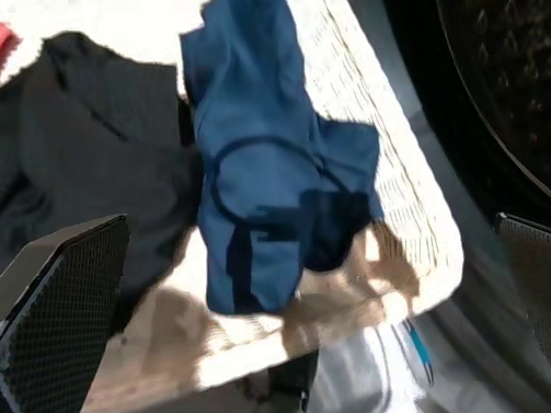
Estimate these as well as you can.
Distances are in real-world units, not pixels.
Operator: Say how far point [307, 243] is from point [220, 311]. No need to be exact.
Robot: 7 cm.
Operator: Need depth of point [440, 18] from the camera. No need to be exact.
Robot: 34 cm.
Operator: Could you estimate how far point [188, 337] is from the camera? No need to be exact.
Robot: 31 cm.
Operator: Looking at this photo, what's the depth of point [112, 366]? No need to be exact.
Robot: 29 cm.
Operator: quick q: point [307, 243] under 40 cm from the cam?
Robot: Yes.
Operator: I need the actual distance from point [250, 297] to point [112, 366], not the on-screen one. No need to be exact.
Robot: 11 cm.
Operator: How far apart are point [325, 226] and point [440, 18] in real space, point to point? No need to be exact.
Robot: 20 cm.
